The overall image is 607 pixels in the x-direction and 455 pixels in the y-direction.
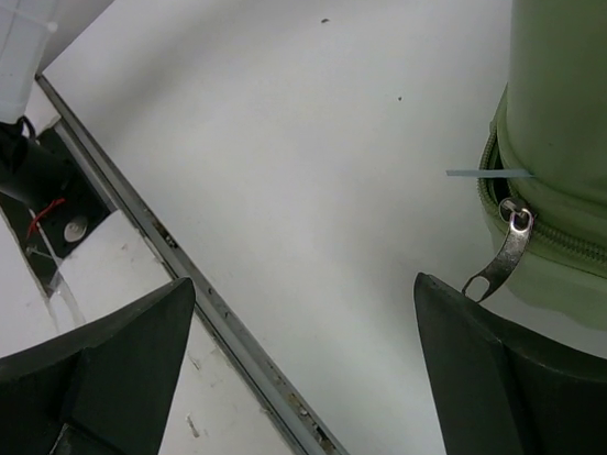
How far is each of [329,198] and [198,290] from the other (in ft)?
0.45

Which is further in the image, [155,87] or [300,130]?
[155,87]

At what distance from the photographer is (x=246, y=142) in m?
0.42

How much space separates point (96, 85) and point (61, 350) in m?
0.57

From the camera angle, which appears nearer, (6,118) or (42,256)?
(6,118)

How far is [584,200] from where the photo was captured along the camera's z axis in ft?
0.48

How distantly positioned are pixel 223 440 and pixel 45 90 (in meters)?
0.55

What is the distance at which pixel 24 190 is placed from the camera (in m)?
0.47

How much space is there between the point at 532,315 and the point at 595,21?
20.7cm

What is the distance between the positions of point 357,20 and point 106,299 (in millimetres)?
361

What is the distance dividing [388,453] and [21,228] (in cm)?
46.7

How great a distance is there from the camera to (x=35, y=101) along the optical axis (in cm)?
59.8

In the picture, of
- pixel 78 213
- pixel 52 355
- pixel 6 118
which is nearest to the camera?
pixel 52 355

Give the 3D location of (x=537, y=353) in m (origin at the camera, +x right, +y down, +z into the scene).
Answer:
(0.043, 0.023, 0.078)

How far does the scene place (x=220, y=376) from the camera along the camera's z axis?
1.090ft

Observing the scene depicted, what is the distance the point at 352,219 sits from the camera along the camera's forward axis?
0.34 metres

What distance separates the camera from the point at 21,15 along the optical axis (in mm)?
334

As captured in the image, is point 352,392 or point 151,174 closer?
point 352,392

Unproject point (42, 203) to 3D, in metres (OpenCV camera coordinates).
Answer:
(-0.289, -0.026, 0.488)

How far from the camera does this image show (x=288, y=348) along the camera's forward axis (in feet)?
1.06

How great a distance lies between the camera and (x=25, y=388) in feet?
0.22

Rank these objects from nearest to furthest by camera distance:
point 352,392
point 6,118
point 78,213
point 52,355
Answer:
point 52,355
point 352,392
point 6,118
point 78,213

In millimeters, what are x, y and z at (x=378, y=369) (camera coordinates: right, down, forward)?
(51, 96, 291)
